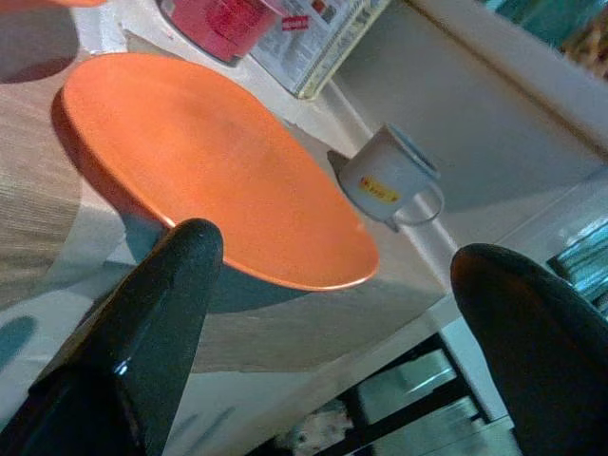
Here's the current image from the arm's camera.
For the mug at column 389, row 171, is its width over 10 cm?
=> No
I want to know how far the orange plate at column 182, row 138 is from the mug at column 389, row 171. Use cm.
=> 21.1 cm
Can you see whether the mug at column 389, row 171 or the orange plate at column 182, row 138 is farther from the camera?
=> The mug
